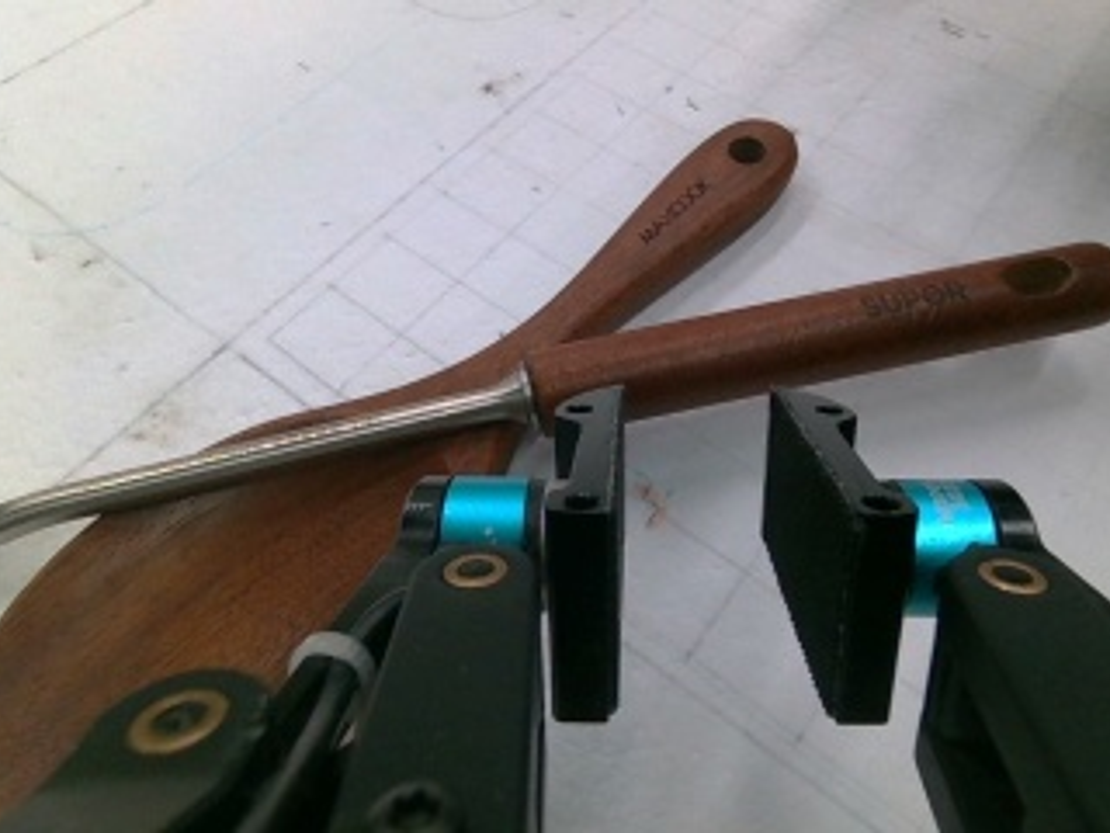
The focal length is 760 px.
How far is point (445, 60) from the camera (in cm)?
22.7
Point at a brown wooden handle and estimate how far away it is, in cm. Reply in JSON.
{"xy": [709, 359], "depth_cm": 13.9}
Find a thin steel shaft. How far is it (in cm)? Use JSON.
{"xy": [223, 466], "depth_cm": 14.5}
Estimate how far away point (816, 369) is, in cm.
14.5
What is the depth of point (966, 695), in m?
0.066
